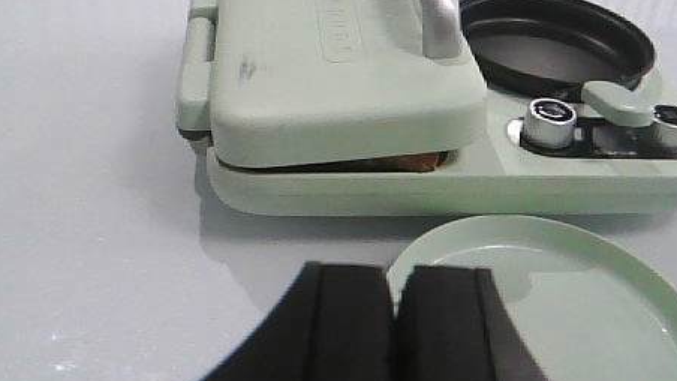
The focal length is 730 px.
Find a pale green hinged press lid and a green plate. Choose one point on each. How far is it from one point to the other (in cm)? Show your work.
Pale green hinged press lid: pixel (343, 62), depth ≈ 44.4 cm
Green plate: pixel (616, 339), depth ≈ 41.7 cm
Difference across the image ≈ 22.4 cm
Depth difference = 44.4 - 41.7 = 2.7 cm
Total distance = sqrt(difference across the image^2 + depth difference^2) = sqrt(22.4^2 + 2.7^2) = 22.6 cm
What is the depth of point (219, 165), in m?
0.425
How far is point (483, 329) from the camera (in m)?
0.098
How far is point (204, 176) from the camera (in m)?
0.506
